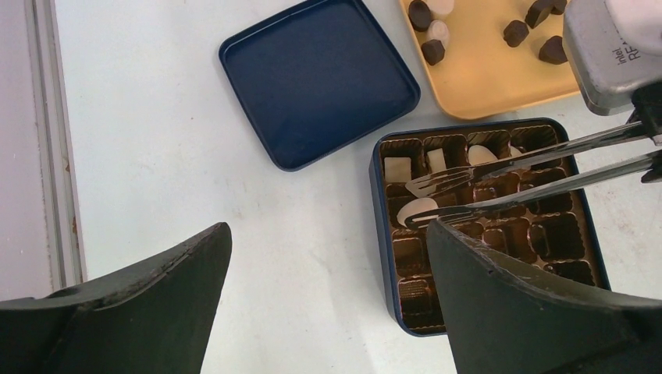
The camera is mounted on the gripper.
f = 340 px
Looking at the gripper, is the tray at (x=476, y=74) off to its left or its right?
Right
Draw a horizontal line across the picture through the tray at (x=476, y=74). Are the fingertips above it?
No
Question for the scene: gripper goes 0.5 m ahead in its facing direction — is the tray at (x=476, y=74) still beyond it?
No
